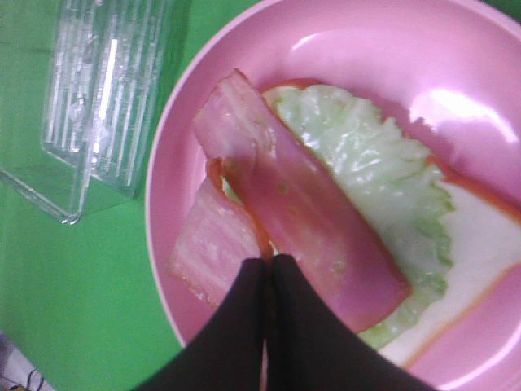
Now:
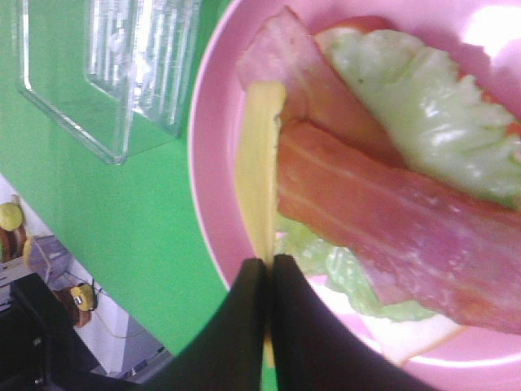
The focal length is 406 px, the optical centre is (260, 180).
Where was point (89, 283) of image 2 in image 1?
[24, 386]
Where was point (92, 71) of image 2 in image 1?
[49, 140]
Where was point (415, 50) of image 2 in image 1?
[346, 100]
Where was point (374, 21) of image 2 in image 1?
[310, 80]
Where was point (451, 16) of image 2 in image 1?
[373, 76]
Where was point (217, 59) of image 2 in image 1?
[175, 118]
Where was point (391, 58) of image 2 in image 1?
[326, 107]
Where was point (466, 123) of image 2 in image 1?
[392, 157]
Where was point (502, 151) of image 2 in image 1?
[425, 179]
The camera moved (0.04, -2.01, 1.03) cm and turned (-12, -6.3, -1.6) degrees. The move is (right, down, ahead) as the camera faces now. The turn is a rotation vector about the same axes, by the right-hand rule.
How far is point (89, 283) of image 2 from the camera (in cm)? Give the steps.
In image 1: (24, 386)
Lens distortion: small
With the camera's turn undone = (24, 386) rotated by (12, 6.3, 1.6) degrees = (91, 275)
Disparity in y = 275 − 283 = -8 px, too small to triangulate
Depth by eye ≈ 95.4 cm
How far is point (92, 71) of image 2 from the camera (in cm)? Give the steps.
In image 1: (49, 140)
Lens distortion: small
With the camera's turn undone = (49, 140) rotated by (12, 6.3, 1.6) degrees = (97, 50)
Disparity in y = 50 − 71 = -21 px
Pixels from centre = 50 − 180 = -130 px
Depth = (focal length × move down − pixels from centre × move ahead) ÷ disparity = (406 × (-2.01) − (-130) × 1.03) ÷ (-21) = (-816.06 − (-133.9)) ÷ (-21) = -682.16 ÷ (-21) = 32.5 cm
